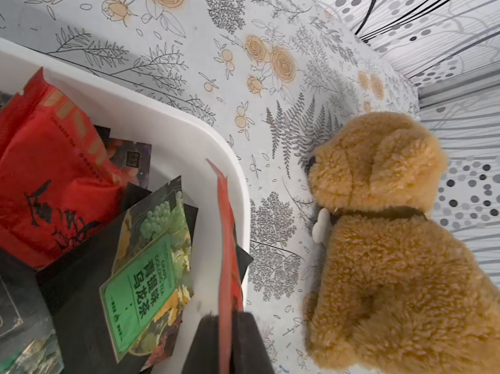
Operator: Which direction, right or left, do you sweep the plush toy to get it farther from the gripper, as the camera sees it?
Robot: right
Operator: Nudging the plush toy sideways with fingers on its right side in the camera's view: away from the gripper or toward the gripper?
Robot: toward the gripper
